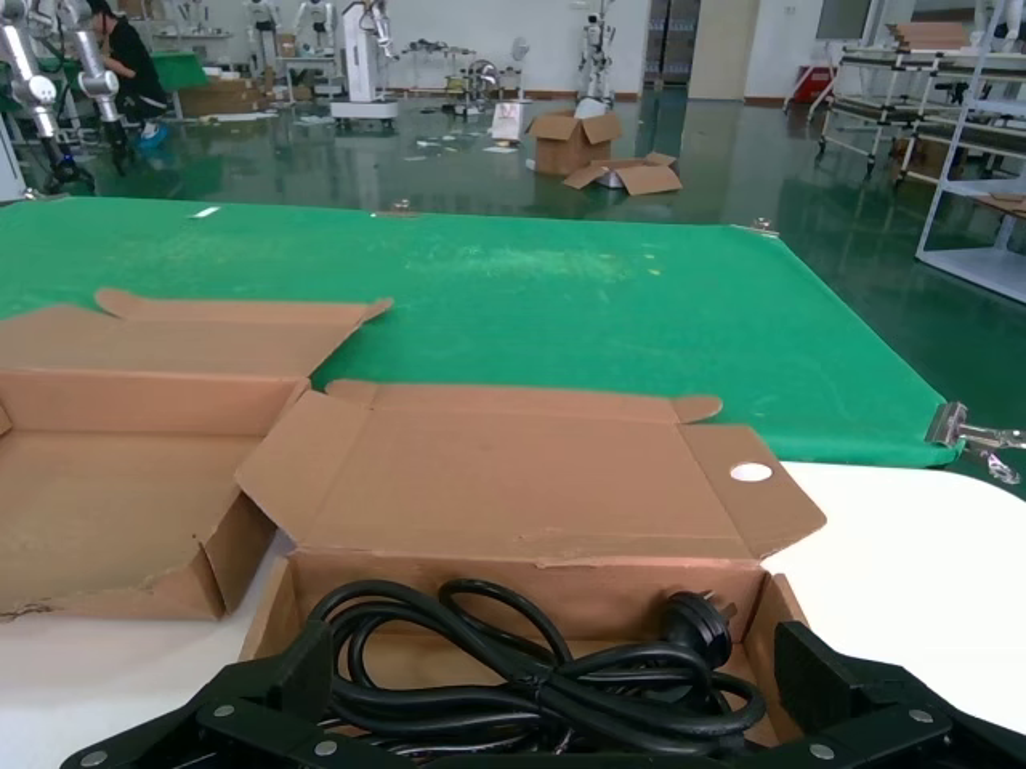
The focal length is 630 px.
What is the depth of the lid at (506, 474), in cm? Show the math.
Real size ≈ 31.4 cm
Edge pixels: (246, 462), (797, 488)
Size in pixels = √((797 - 246)² + (488 - 462)²) = 552 px
Depth = focal length × real size / size in pixels = 630 × 31.4 / 552 = 35.8 cm
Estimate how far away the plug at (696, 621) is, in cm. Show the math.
Real size ≈ 3.3 cm
Edge pixels: (665, 604), (732, 642)
Size in pixels = √((732 - 665)² + (642 - 604)²) = 77 px
Depth = focal length × real size / size in pixels = 630 × 3.3 / 77 = 27.0 cm
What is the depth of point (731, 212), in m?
3.159
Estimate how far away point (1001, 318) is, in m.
2.152
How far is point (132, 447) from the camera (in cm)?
45.9
